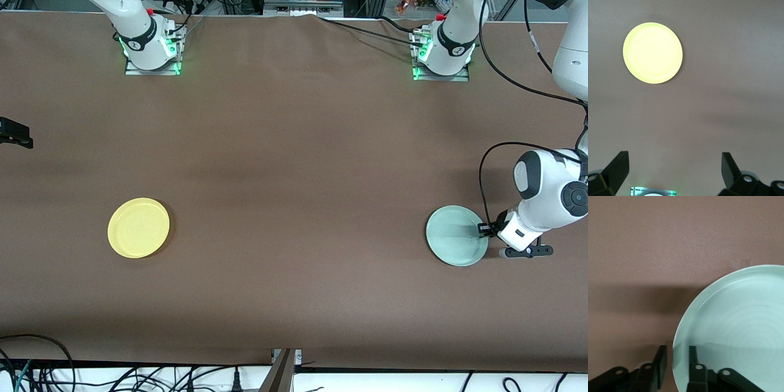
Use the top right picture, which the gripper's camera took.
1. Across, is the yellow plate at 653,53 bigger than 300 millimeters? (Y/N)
N
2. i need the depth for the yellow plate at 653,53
0.507 meters
